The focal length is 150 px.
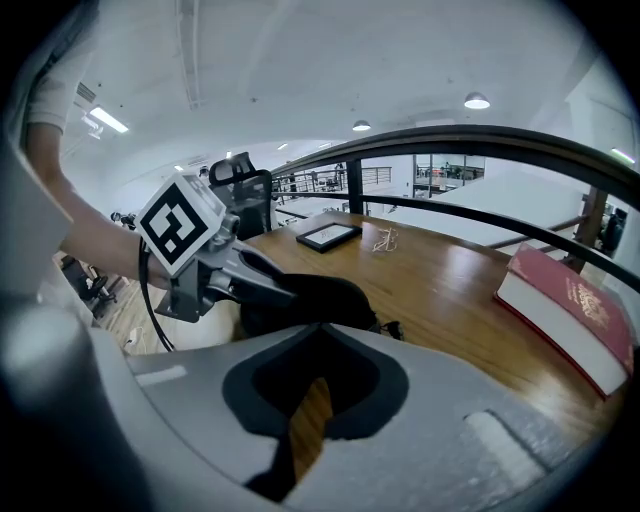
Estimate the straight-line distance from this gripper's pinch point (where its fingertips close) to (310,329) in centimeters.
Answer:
1.1

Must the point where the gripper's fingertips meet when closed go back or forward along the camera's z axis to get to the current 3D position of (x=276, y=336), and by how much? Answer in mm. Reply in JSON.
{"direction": "back", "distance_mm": 25}

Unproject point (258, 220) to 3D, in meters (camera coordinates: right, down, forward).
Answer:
(-0.396, -0.208, 0.930)

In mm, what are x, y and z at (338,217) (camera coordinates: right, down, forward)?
(72, -134, 563)

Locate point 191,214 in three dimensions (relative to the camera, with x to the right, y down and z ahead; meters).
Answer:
(-0.103, -0.031, 0.099)

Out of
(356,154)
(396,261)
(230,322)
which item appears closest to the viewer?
(230,322)

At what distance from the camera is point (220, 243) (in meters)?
0.135

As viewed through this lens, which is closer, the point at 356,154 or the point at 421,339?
the point at 421,339

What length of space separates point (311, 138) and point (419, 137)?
188.35 inches

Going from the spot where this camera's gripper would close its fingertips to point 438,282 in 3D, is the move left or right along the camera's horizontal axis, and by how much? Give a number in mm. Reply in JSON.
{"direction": "right", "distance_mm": 195}

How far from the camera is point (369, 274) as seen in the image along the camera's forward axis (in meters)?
0.250

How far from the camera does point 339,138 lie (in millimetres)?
4160

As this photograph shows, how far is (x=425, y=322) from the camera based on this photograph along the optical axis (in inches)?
6.01

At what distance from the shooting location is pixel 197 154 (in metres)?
2.975

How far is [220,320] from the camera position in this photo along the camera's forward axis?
0.659ft

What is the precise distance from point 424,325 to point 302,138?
5102 millimetres

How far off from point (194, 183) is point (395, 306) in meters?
0.271

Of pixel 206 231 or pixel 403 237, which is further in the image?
pixel 403 237

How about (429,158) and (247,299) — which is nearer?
(247,299)

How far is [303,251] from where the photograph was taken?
0.360m

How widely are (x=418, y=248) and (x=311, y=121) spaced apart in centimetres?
457.2

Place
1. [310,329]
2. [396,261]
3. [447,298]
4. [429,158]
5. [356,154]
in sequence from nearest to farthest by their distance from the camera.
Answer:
[310,329]
[447,298]
[396,261]
[356,154]
[429,158]

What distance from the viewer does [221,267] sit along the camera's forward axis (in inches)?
4.99

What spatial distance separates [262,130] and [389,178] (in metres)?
4.765

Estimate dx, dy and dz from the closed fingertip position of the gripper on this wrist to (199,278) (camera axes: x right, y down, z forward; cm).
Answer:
(-11.0, -2.8, 1.7)

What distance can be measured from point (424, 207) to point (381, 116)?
4997 millimetres

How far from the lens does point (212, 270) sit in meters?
0.121
